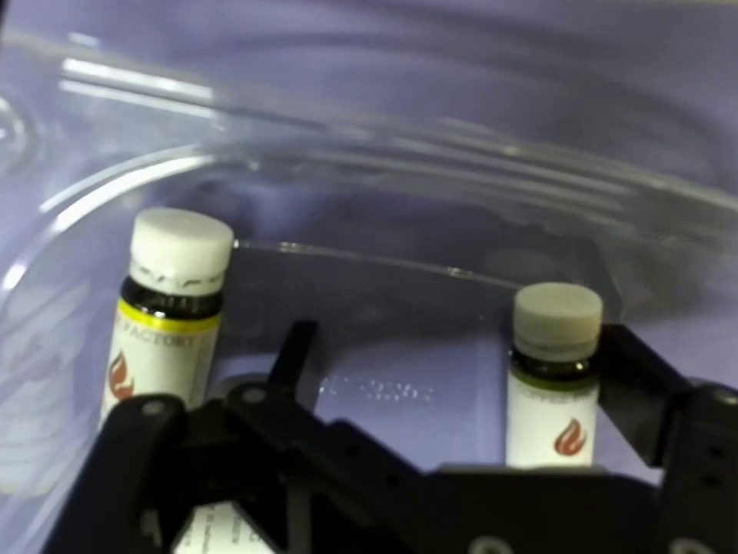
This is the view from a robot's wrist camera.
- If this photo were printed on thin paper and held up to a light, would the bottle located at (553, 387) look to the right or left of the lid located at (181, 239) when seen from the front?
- Right
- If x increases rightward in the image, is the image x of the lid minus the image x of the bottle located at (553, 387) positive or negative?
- Negative
